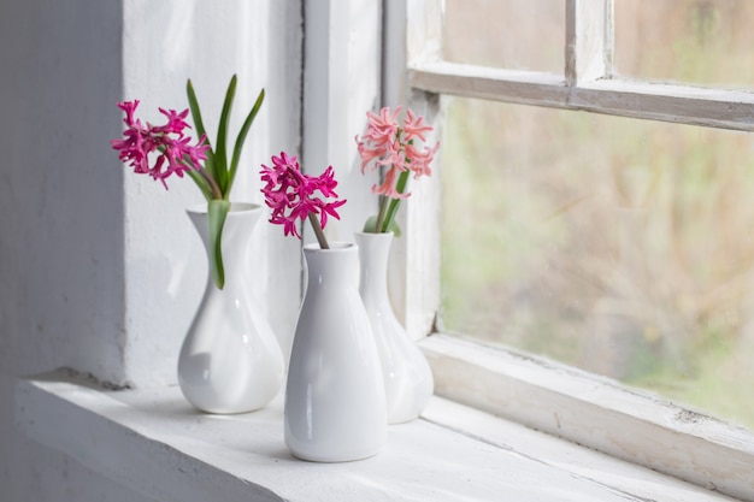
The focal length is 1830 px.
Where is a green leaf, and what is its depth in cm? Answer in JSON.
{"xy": [223, 139], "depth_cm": 154.1}
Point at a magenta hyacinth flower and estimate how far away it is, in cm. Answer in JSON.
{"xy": [159, 145], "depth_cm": 148.2}
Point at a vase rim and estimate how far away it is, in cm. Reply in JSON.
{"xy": [233, 207], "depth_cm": 157.7}
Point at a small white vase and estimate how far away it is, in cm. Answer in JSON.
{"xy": [335, 365], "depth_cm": 144.5}
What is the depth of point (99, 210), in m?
1.640
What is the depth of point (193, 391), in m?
1.563
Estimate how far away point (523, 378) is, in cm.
156.0
